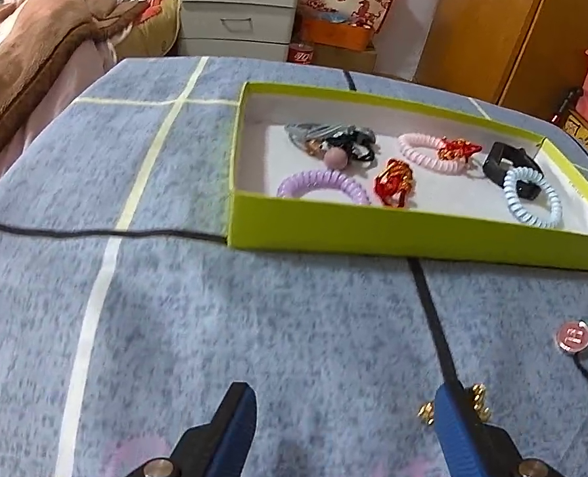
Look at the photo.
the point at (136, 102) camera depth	31.4 centimetres
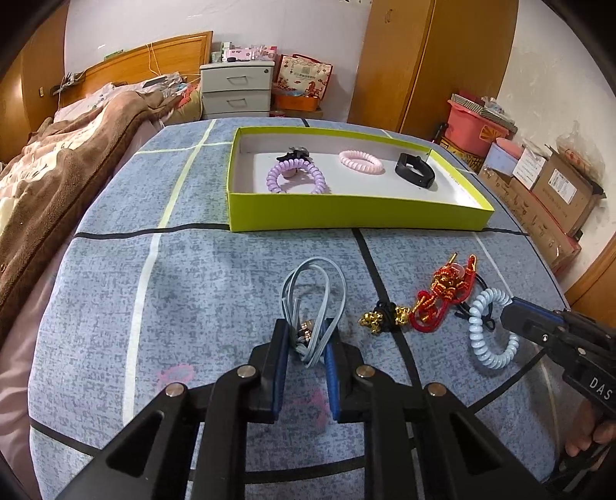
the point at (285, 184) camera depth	21.4 centimetres
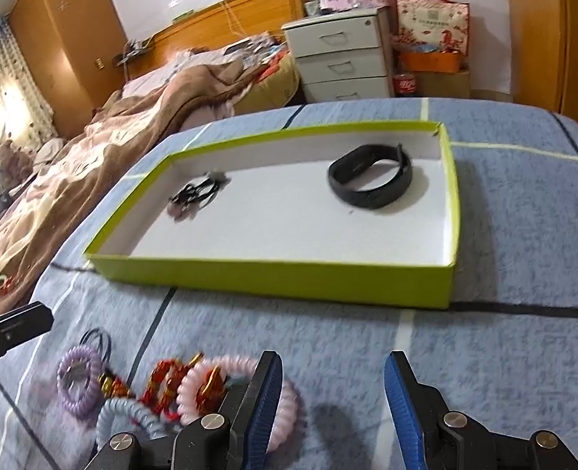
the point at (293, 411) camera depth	12.0 centimetres
